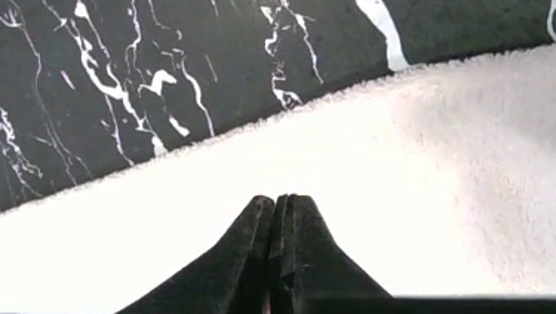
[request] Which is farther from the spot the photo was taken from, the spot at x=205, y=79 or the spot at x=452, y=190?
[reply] spot at x=205, y=79
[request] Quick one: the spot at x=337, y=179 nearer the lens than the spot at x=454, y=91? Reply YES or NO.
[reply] NO
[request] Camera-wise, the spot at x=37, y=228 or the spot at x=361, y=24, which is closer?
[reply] spot at x=361, y=24
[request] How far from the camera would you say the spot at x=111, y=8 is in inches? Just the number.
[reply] 10.6
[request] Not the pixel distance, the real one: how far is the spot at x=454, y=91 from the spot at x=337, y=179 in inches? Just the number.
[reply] 2.3
